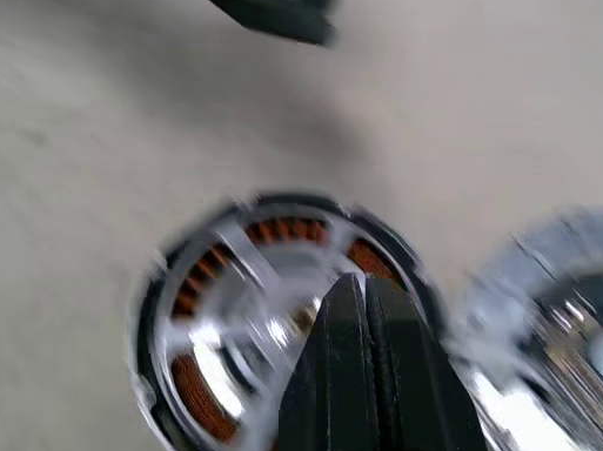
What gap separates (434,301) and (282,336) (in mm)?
41

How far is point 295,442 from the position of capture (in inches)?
2.43

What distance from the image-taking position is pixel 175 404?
0.115m

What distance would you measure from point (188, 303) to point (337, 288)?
0.053m

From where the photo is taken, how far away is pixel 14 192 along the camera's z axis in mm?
163

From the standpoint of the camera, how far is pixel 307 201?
13.9 centimetres

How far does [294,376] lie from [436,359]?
22 mm

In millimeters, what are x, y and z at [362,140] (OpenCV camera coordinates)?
(26, -37, 200)

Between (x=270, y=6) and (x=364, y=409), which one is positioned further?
(x=270, y=6)

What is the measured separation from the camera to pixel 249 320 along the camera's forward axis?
126 millimetres

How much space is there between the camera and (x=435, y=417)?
0.062 metres

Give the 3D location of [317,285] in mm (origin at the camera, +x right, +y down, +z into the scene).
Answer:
(4, 16, 126)

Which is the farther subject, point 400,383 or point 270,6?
point 270,6

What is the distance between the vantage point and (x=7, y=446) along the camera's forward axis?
0.127 metres

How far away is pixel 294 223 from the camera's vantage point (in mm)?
136

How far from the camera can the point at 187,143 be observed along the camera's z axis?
0.181 meters

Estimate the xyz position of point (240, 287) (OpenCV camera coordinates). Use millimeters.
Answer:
(-17, 17, 130)

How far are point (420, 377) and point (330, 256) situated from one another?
67 millimetres

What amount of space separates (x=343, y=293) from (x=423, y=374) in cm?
2.4

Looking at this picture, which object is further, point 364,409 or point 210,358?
point 210,358

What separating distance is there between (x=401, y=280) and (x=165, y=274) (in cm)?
6.4
